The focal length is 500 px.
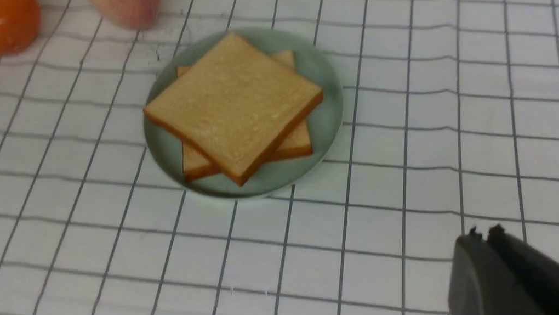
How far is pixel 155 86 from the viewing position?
0.479 metres

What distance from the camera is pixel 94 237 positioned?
1.430ft

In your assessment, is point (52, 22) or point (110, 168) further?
point (52, 22)

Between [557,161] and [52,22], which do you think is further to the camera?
[52,22]

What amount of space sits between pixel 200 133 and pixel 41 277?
17.9 centimetres

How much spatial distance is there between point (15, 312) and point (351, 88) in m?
0.350

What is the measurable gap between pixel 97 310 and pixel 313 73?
0.928 feet

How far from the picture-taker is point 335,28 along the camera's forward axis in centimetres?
51.7

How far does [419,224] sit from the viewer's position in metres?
0.409

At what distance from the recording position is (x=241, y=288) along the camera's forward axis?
40.0 centimetres

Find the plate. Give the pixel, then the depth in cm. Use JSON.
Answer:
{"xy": [325, 103], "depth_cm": 46.7}

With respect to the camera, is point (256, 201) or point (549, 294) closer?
point (549, 294)

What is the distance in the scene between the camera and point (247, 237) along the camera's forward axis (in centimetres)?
42.0

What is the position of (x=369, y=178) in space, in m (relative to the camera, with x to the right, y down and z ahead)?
(0.079, 0.018, 0.434)

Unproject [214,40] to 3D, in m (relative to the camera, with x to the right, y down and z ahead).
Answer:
(-0.065, -0.118, 0.502)

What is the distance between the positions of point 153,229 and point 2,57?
11.06 inches

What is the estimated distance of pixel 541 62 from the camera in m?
0.470

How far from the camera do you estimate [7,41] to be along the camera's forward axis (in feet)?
1.688
